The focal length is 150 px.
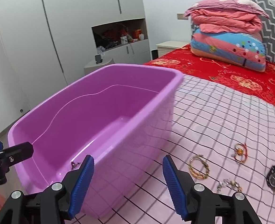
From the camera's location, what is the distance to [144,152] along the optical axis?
26.7 centimetres

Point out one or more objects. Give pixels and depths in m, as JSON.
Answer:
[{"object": "checked bedspread", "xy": [233, 125], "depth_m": 0.413}]

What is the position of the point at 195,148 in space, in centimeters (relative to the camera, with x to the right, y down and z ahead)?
(15.7, 9.5, 36.0)

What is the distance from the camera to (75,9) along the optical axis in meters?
1.227

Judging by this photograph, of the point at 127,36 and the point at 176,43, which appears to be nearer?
the point at 176,43

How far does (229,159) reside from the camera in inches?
12.34

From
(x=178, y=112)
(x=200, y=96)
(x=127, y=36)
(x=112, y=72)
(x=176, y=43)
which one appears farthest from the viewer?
(x=127, y=36)

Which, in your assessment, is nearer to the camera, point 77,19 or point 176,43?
point 77,19

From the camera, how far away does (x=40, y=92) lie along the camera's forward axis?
1.313 m

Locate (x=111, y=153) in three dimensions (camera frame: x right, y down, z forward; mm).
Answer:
(-29, 47, 157)

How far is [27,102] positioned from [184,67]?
1.528m

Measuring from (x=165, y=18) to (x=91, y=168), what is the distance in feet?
7.652

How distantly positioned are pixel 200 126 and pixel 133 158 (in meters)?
0.283

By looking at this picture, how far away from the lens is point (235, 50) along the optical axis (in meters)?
0.789

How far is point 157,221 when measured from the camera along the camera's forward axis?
225 mm

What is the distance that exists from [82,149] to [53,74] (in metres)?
1.329

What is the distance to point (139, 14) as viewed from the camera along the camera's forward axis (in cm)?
193.4

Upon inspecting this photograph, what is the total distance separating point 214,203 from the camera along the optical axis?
6.0cm
